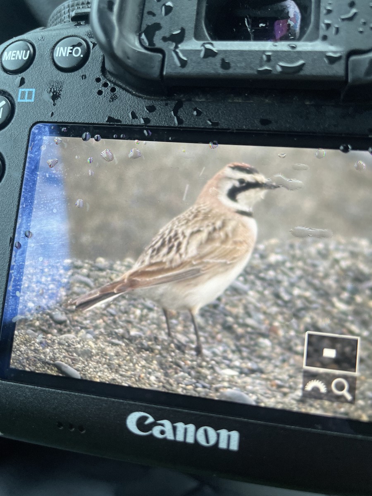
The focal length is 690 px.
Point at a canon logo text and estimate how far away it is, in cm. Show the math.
Position in the image: (182, 431)
Endpoints: (126, 421), (238, 442)
Size in pixels = sqrt((238 - 126)^2 + (442 - 421)^2) = 114 px
Physical size: about 2.2 cm
Depth = focal length * physical size / size in pixels = 690 * 2.2 / 114 = 13.3 cm
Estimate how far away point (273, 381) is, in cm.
13.0
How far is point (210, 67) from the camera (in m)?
0.131
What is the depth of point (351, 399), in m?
0.128
